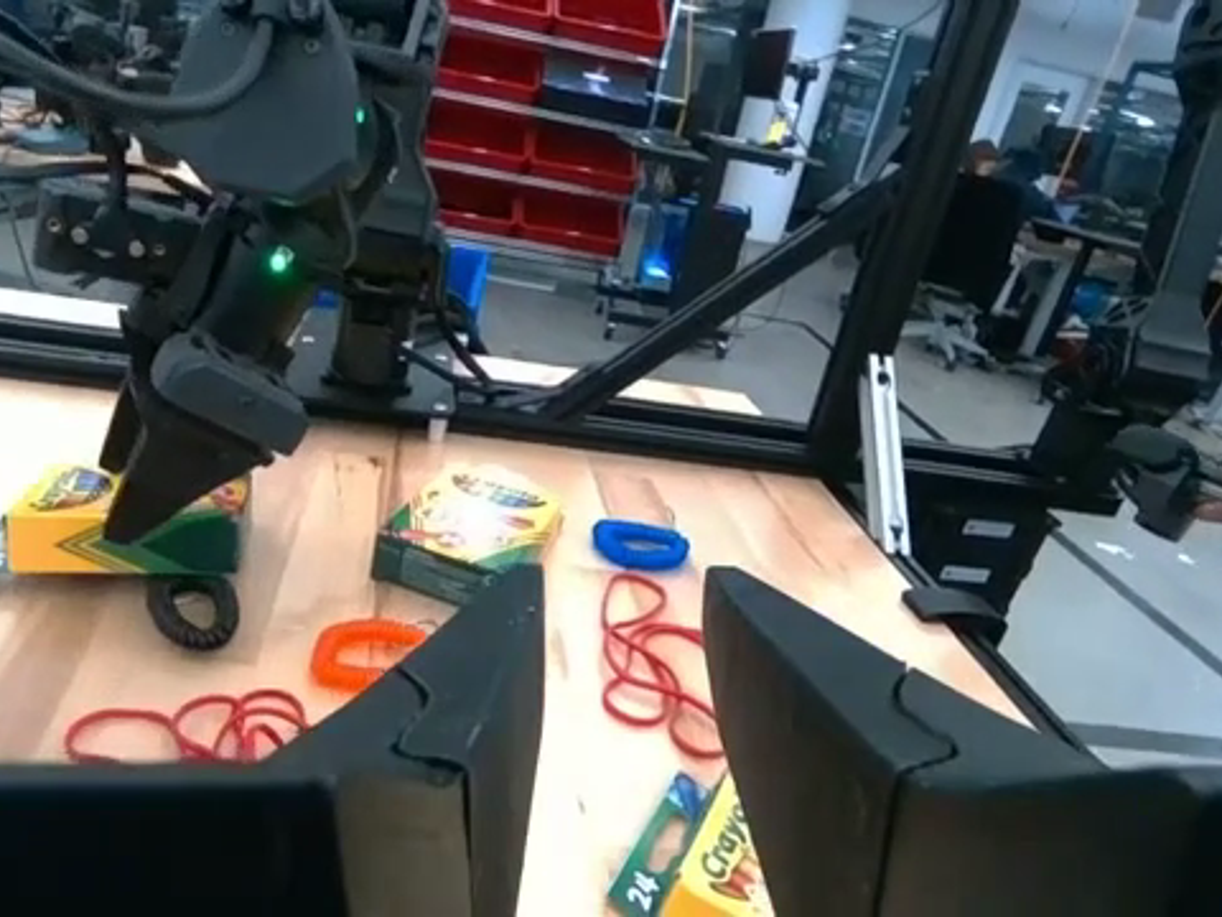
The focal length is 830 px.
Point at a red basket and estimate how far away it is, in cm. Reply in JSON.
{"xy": [579, 156], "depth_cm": 364.0}
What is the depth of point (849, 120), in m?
4.01
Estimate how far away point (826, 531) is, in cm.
56.8
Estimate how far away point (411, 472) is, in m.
0.54
